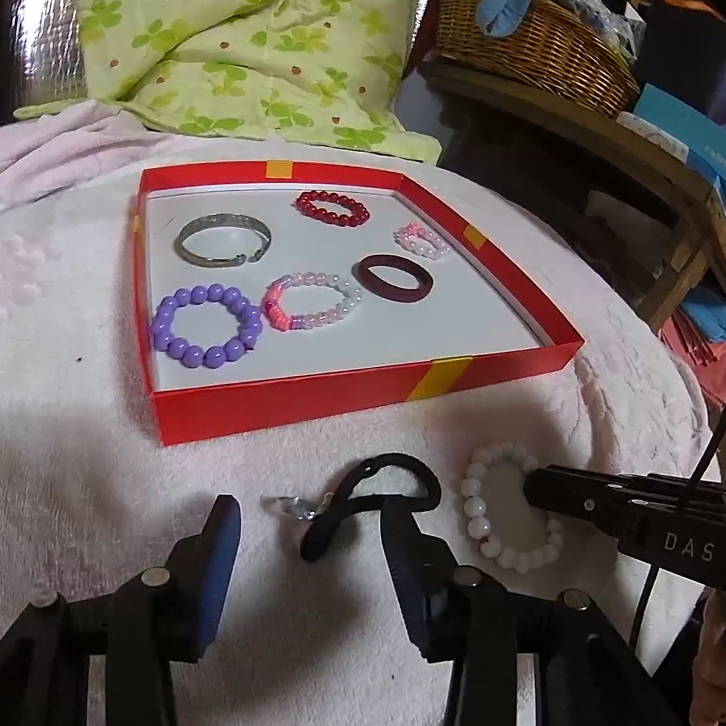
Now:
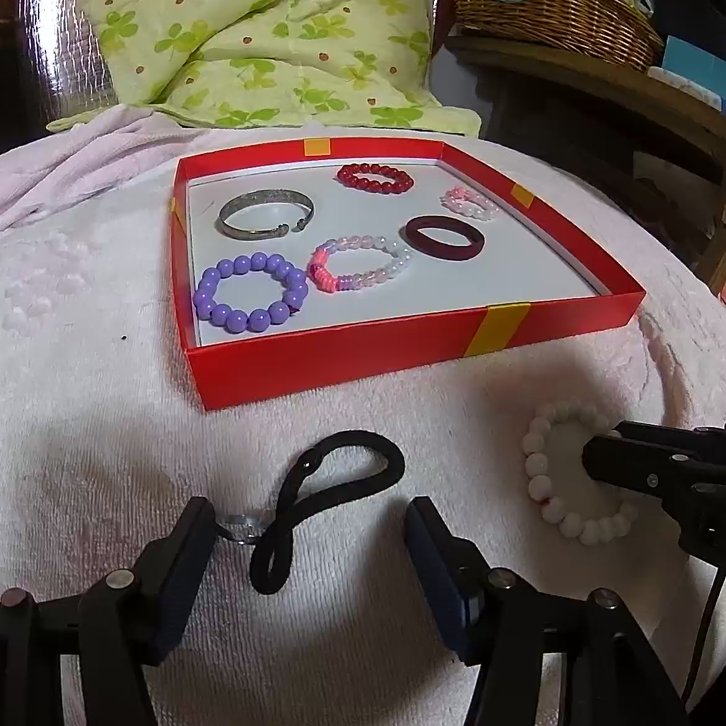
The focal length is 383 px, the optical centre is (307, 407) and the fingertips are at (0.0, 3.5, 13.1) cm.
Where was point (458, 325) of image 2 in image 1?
[403, 375]
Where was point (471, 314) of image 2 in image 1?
[416, 367]
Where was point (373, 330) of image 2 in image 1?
[324, 380]
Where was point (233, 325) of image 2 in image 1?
[189, 360]
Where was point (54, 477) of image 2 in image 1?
[16, 503]
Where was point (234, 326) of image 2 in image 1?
[190, 361]
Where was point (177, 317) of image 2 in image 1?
[134, 344]
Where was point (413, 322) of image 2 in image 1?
[361, 374]
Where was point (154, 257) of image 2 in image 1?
[111, 272]
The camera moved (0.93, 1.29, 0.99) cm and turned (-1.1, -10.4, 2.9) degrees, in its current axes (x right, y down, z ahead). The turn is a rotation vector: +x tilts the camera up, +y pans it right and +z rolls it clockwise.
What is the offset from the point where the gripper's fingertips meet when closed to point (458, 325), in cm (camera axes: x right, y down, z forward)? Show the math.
Same point in image 1: (403, 375)
Lens distortion: too large to triangulate
Depth by eye: about 13.8 cm
Right of the camera: about 5.9 cm
Down from the camera: about -3.2 cm
From the fingertips = (right, down, depth) - fingertips = (5.9, -3.2, 13.8) - (0.0, 3.5, 13.1) = (5.9, -6.7, 0.7) cm
Would closing now pinch that exact spot? no
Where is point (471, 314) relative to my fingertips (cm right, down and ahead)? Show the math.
Same point in image 1: (416, 367)
Lens distortion: too large to triangulate
Depth by eye: about 13.5 cm
Right of the camera: about 6.4 cm
Down from the camera: about -3.6 cm
From the fingertips = (right, down, depth) - fingertips = (6.4, -3.6, 13.5) - (0.0, 3.5, 13.1) = (6.4, -7.1, 0.4) cm
Would closing now pinch that exact spot? no
